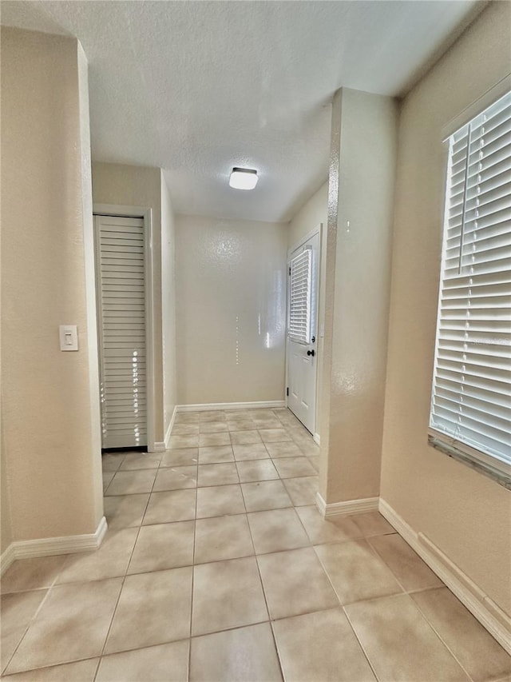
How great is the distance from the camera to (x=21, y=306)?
1.36 m

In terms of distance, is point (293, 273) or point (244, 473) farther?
point (293, 273)

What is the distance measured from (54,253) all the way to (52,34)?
1009mm

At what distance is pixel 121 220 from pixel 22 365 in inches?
61.3

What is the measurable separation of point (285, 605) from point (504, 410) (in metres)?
1.21

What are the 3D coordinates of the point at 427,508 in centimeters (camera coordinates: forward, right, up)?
(145, 89, -86)

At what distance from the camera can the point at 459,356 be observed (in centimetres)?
128

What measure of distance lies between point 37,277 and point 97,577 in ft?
4.82

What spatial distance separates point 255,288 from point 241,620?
3.11m

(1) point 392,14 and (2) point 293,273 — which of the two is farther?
(2) point 293,273

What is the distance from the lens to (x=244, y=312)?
145 inches

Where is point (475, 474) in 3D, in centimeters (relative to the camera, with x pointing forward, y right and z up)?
(120, 94, -57)

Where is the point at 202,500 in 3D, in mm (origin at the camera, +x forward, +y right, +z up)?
(1937, -365, -1092)

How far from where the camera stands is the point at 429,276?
4.73 feet

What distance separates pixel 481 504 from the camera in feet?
3.85

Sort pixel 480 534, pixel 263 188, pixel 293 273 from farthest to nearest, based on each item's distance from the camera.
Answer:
pixel 293 273 → pixel 263 188 → pixel 480 534

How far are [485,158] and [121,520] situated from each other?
2637mm

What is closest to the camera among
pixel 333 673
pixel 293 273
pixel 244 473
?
pixel 333 673

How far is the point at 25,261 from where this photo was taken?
1.35 metres

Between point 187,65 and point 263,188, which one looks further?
point 263,188

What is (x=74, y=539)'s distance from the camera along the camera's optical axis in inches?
58.8

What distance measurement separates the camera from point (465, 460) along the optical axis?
1.22 metres

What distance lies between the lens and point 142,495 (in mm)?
1991
